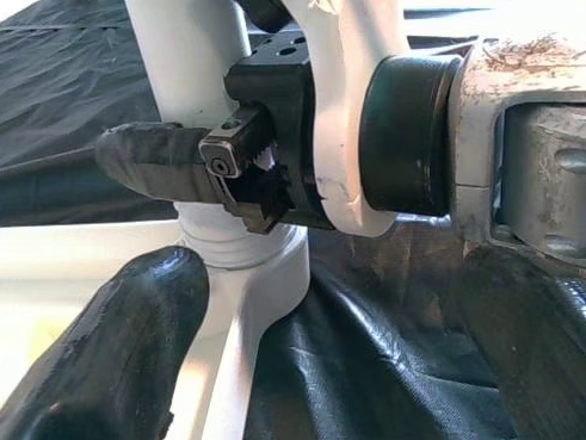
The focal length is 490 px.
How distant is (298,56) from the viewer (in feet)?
0.43

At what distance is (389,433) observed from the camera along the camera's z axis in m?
0.15

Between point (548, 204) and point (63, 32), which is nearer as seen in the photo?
point (548, 204)

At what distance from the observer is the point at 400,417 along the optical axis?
15.8cm

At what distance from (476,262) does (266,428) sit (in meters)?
0.10

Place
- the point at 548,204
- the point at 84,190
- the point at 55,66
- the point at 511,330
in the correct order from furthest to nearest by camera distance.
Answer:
1. the point at 55,66
2. the point at 84,190
3. the point at 548,204
4. the point at 511,330

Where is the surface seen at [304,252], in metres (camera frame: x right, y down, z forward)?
(0.005, 0.013, 0.197)

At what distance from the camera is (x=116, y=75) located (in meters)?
0.43

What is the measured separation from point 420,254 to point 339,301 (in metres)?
0.04

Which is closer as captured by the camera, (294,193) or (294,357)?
(294,193)

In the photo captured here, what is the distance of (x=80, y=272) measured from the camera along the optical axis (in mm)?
227

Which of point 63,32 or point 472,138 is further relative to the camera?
point 63,32

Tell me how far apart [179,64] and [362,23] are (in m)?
0.06

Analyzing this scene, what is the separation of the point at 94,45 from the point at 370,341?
46.1 cm

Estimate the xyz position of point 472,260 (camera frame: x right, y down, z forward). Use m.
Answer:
(0.034, 0.008, 0.091)

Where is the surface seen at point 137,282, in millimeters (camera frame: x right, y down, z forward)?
(-26, 10, 81)

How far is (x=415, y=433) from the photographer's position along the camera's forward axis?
0.15 metres

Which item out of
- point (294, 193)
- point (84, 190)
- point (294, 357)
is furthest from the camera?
point (84, 190)

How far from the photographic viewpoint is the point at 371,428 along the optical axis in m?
0.16

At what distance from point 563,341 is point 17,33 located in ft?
2.25

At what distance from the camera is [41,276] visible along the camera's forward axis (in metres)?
0.23

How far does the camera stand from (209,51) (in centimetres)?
14.5

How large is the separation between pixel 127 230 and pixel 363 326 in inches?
4.45
